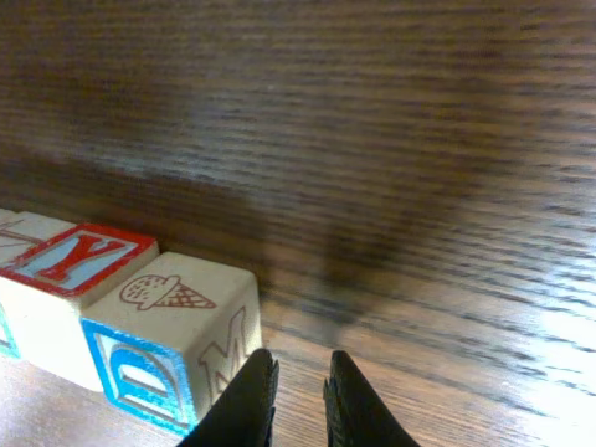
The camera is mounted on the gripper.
Can you tell me whether the spot at pixel (452, 319) or the spot at pixel (215, 424) is closer to the camera?
A. the spot at pixel (215, 424)
B. the spot at pixel (452, 319)
Answer: A.
At what distance from the camera does the spot at pixel (196, 20) appear?
A. 15 centimeters
B. 4 centimeters
C. 8 centimeters
Answer: C.
I'd like the distance from the camera to the spot at pixel (585, 353).
A. 1 centimeter
B. 4 centimeters
C. 8 centimeters
D. 2 centimeters
Answer: C.
From the camera, how far is the spot at pixel (235, 400)?
A. 4 centimeters
B. 11 centimeters
C. 7 centimeters
Answer: C.
The spot at pixel (31, 108) is how far from the camera?
A. 11 centimeters
B. 6 centimeters
C. 3 centimeters
Answer: A.
